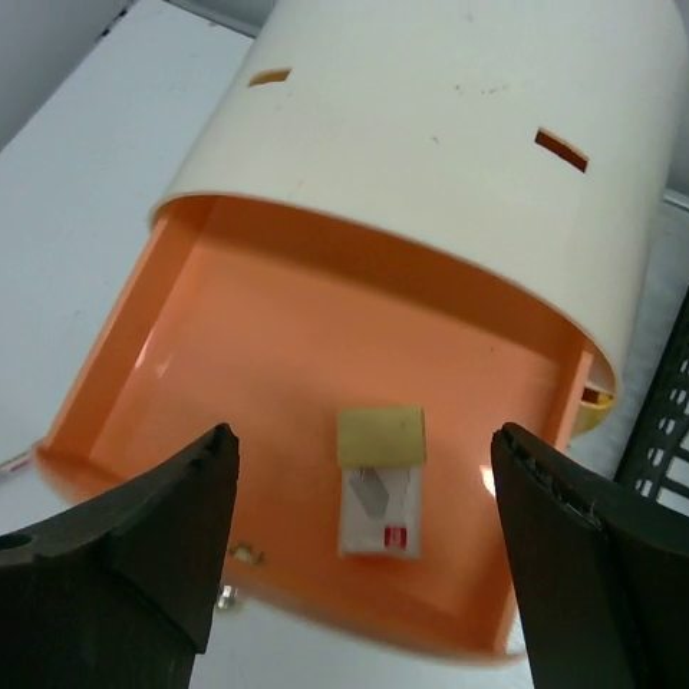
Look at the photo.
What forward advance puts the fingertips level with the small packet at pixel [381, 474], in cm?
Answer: 2.6
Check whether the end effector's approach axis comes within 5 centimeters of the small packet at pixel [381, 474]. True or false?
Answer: false
